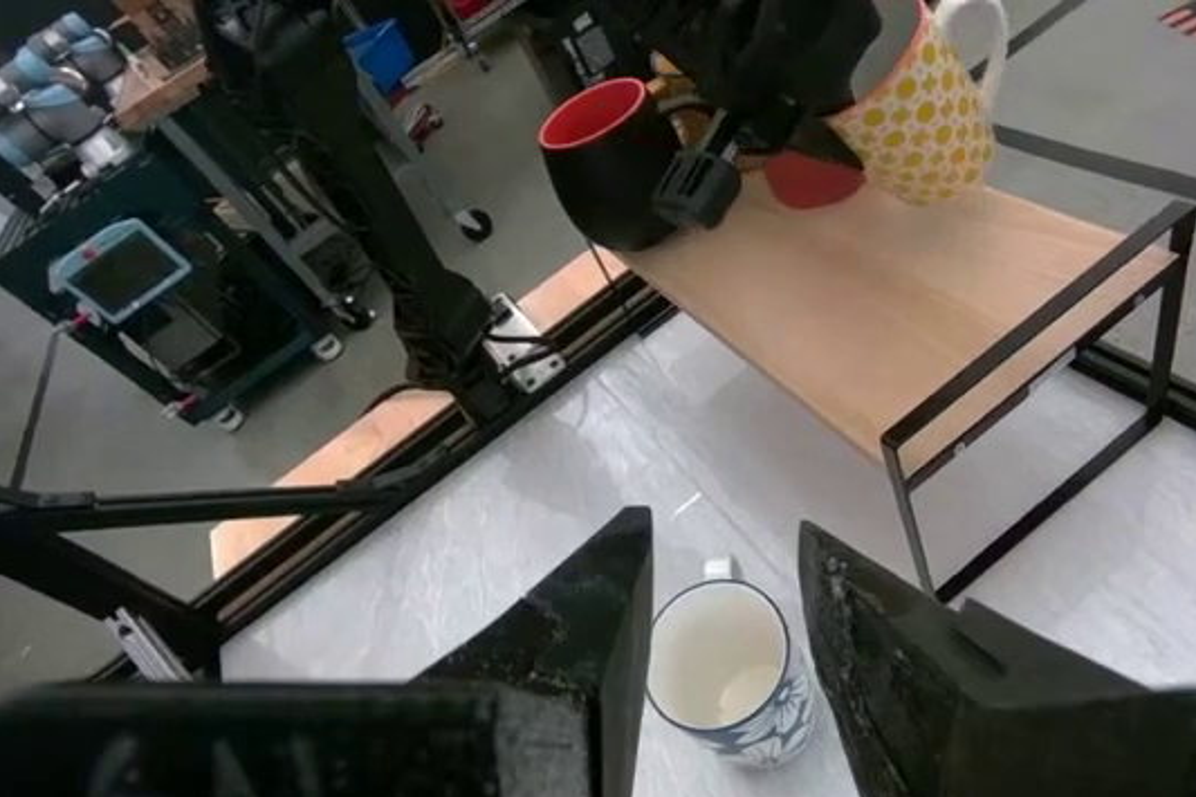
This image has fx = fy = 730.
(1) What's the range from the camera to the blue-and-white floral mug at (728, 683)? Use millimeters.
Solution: 380 millimeters
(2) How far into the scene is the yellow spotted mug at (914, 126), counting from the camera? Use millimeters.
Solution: 410 millimeters
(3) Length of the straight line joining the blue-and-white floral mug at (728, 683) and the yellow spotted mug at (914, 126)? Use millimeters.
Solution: 325 millimeters
